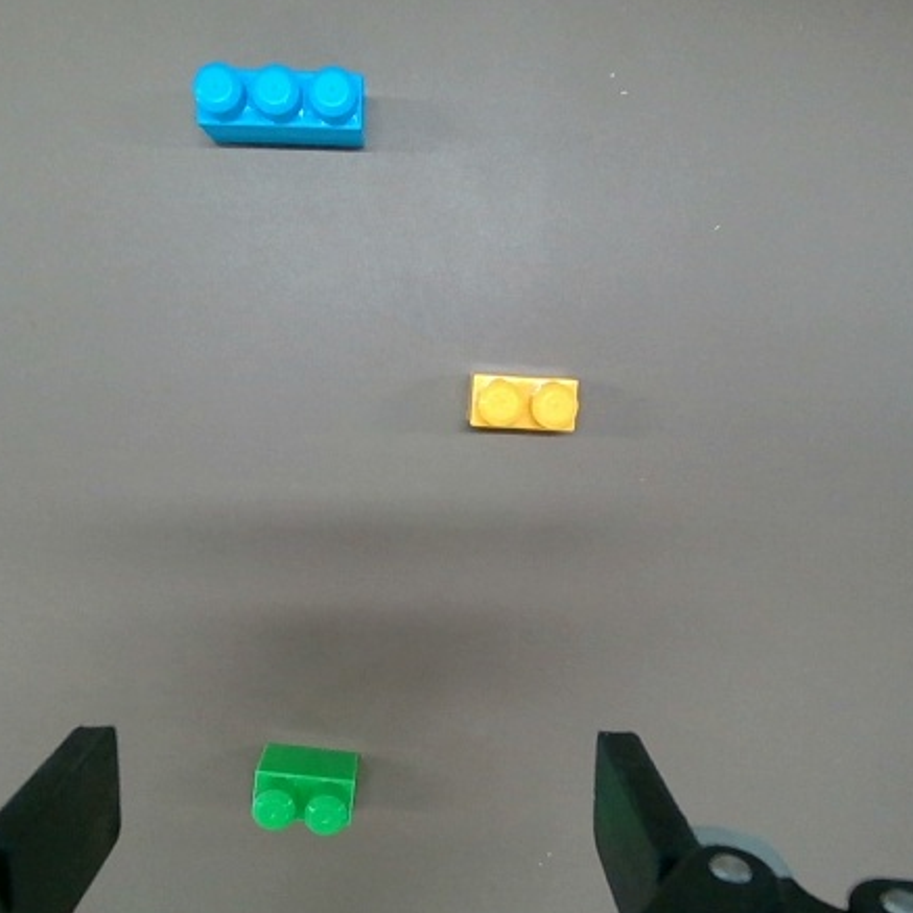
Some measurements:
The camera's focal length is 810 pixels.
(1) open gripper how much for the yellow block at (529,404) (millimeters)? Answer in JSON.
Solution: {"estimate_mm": 32}
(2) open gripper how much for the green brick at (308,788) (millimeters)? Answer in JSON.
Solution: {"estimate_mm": 64}
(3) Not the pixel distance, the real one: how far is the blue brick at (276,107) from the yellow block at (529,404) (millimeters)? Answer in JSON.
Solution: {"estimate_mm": 220}
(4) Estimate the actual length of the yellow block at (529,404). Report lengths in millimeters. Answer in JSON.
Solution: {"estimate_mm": 64}
